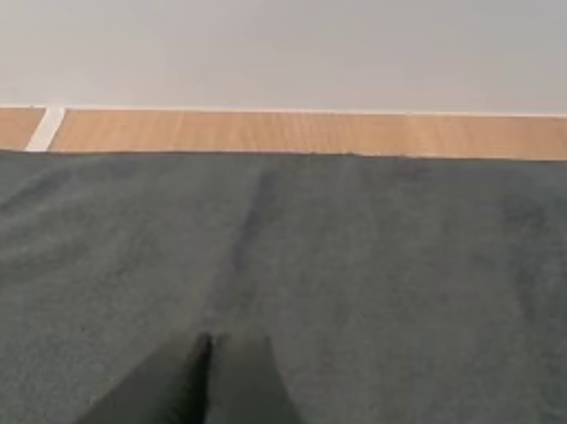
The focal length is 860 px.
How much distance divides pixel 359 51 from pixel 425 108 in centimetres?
5.3

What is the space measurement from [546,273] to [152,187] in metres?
0.188

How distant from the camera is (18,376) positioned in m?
0.314

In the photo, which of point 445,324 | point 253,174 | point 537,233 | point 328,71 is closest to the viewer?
point 445,324

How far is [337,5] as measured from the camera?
456 mm

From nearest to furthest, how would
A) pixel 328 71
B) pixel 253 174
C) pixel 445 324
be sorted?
pixel 445 324 → pixel 253 174 → pixel 328 71

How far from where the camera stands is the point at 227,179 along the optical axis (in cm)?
42.6

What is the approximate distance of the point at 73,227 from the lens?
15.36 inches

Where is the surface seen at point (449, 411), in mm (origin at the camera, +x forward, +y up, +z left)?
(296, -68, -57)

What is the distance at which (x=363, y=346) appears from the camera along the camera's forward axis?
0.323m

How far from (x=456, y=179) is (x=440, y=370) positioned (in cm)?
13.8

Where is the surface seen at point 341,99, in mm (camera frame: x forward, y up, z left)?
(489, 65, -34)

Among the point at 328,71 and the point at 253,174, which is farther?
the point at 328,71

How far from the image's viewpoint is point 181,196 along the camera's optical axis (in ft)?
1.352

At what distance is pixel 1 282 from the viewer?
14.11 inches

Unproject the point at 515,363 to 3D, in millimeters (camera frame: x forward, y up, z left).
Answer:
(315, -55, -85)

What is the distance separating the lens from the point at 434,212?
399 millimetres

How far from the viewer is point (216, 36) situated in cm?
46.9

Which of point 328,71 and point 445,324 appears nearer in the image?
point 445,324

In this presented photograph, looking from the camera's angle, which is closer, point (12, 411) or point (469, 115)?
point (12, 411)

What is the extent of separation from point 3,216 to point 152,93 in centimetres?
12.9

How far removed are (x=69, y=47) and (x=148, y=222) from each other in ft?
0.461

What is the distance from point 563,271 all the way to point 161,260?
171 millimetres
